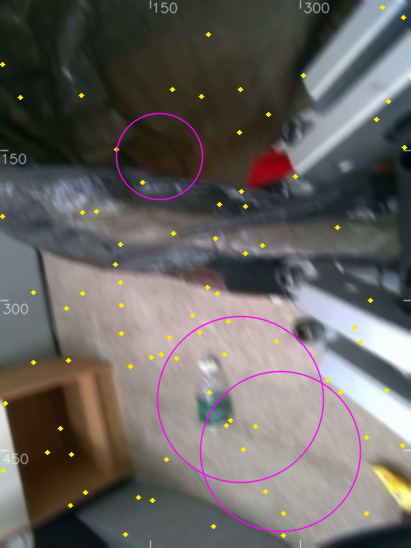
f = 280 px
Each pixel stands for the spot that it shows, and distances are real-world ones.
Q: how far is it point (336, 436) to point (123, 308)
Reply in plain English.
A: It's about 0.58 m.
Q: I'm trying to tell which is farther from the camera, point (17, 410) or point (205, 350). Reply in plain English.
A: Point (17, 410) sits farther back.
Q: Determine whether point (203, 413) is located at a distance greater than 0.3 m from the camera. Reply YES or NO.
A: YES
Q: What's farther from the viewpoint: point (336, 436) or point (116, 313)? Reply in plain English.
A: Point (116, 313), it's more distant.
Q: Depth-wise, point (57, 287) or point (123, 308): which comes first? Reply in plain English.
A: The nearer one is point (123, 308).
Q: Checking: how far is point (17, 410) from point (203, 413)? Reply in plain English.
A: roughly 0.67 m
